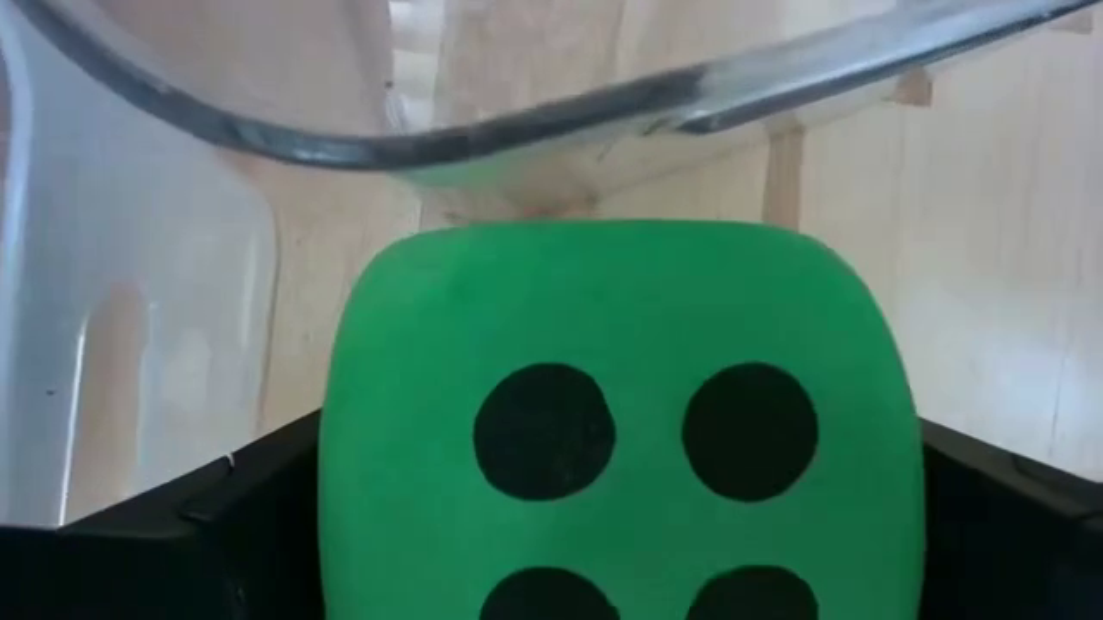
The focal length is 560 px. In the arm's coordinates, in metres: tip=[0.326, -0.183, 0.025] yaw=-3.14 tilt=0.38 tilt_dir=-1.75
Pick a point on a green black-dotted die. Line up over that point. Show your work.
Green black-dotted die: at (621, 396)
Where the gripper would land: (606, 413)
Offset right in the picture ≈ -0.005 m (as if seen from straight overhead; perspective puts the point's pixel right of the landing spot)
Offset up in the picture ≈ 0.008 m
Picture right, in the arm's axes = (cos(yaw), sin(yaw)) = (cos(-3.14), sin(-3.14)) = (-1.000, -0.002)
Picture up, in the arm's axes = (-sin(yaw), cos(yaw)) = (0.002, -1.000)
Move = offset right * picture right + offset up * picture up = -0.005 * (-1.000, -0.002) + 0.008 * (0.002, -1.000) = (0.005, -0.008) m
Target = tip + move = (0.326, -0.183) + (0.005, -0.008) = (0.331, -0.191) m
Length of the move = sqrt(0.005^2 + (-0.008)^2) = 0.009 m
Lined up already (within 0.02 m)? 0.009 < 0.02, so yes
